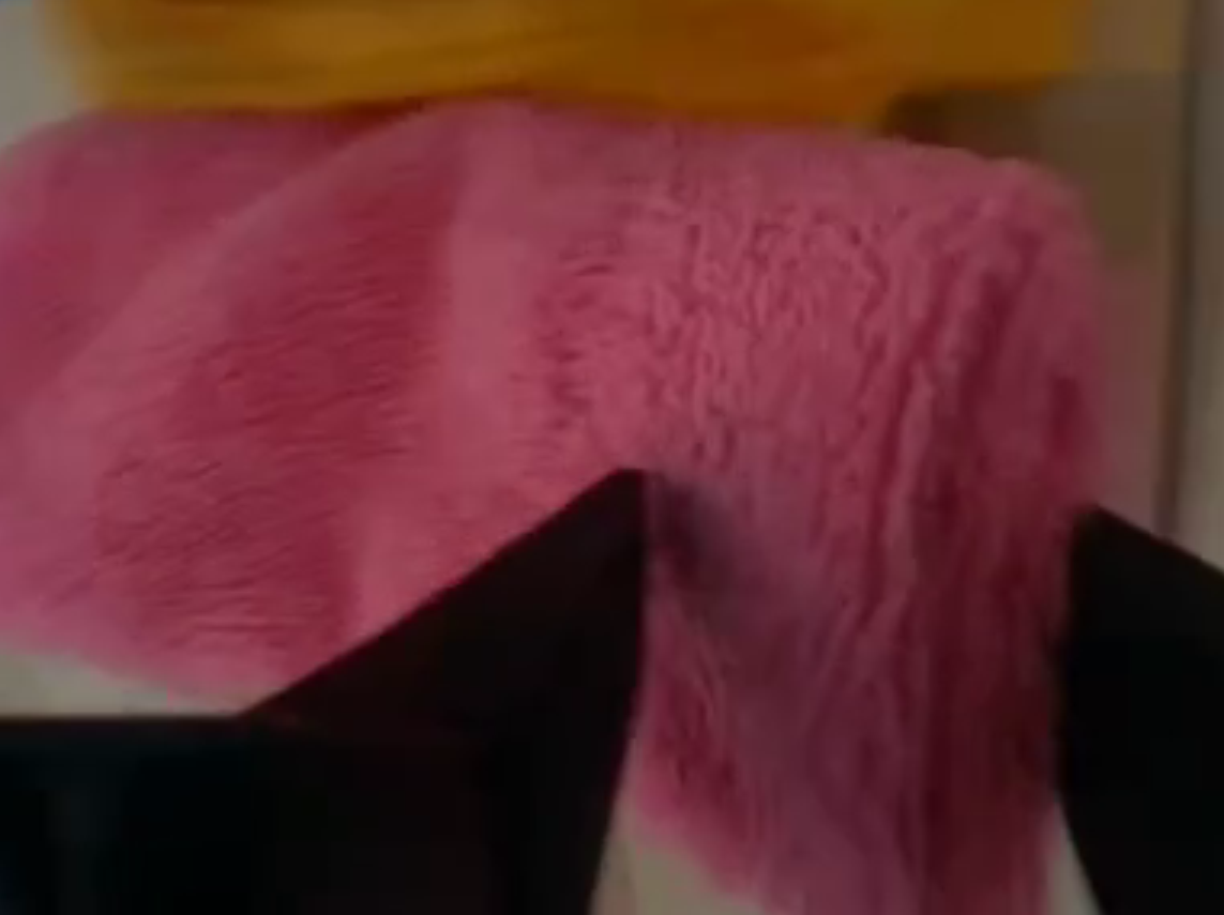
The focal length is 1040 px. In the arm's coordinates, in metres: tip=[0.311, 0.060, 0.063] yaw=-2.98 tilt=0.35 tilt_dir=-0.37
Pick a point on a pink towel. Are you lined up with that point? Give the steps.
Pink towel: at (836, 406)
Going straight down, the gripper lands at: (843, 530)
Offset right in the image ≈ 0.003 m
Offset up in the image ≈ 0.018 m
Image right, in the arm's axes = (cos(yaw), sin(yaw)) = (cos(-2.98), sin(-2.98)) = (-0.987, -0.161)
Image up, in the arm's axes = (-sin(yaw), cos(yaw)) = (0.161, -0.987)
Move = offset right × image right + offset up × image up = 0.003 × (-0.987, -0.161) + 0.018 × (0.161, -0.987) = (0.000, -0.018) m
New position = tip + move = (0.311, 0.060) + (0.000, -0.018) = (0.311, 0.042) m
Length of the move = √(0.000² + (-0.018)²) = 0.018 m
Lined up (within 0.02 m)? 0.018 < 0.02, so yes
